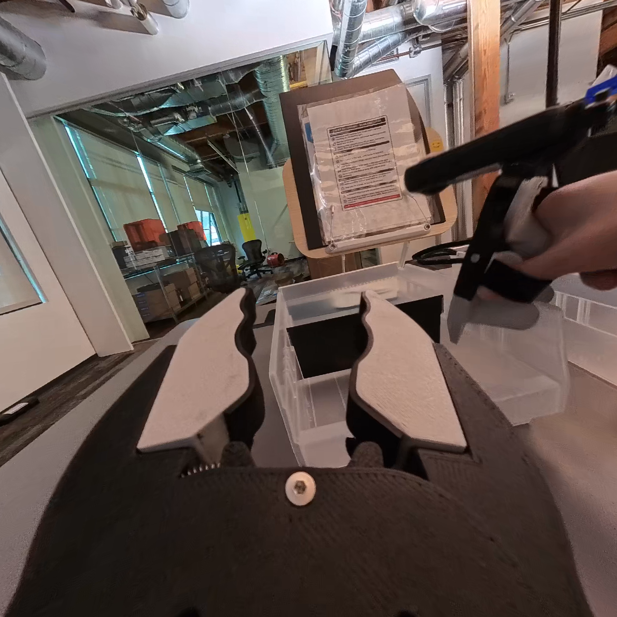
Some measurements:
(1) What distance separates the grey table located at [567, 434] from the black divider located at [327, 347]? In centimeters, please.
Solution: 22.2 cm.
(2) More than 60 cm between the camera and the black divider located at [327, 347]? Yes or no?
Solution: No.
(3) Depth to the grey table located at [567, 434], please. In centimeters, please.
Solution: 20.2 cm.
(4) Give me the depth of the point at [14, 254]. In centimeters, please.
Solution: 243.6 cm.
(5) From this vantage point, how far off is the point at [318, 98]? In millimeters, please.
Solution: 603 mm.
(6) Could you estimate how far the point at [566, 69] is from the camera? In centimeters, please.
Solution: 392.0 cm.
